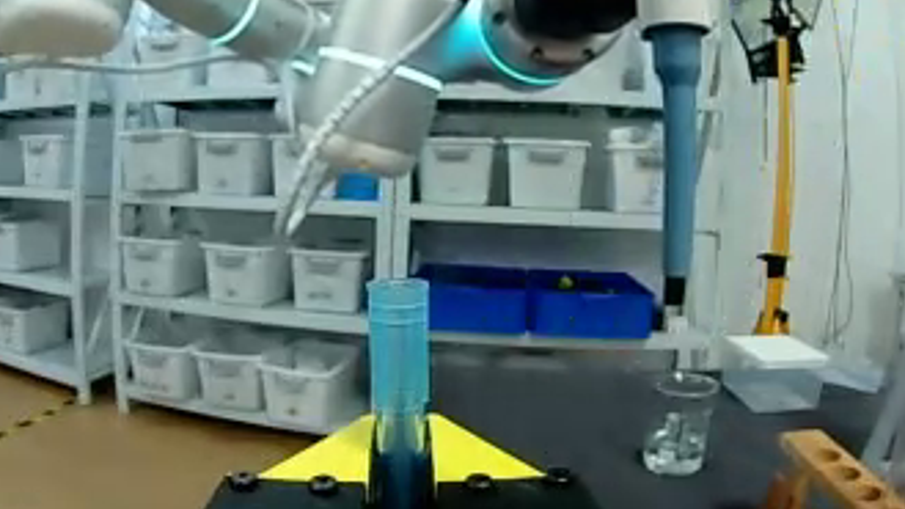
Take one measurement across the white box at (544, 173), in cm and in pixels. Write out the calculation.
Actual size ≈ 24.6 cm
Endpoints: (510, 173), (581, 173)
Apparent size = 581 - 510 = 71 px
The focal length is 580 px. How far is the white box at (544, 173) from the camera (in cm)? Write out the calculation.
Distance = focal length · actual size / apparent size = 580 · 24.6 / 71 = 201.0 cm
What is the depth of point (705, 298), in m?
2.18
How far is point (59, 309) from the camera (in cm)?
262.8
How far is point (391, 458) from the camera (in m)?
0.10
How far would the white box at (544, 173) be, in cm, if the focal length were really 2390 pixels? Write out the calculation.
Distance = focal length · actual size / apparent size = 2390 · 24.6 / 71 = 828.1 cm
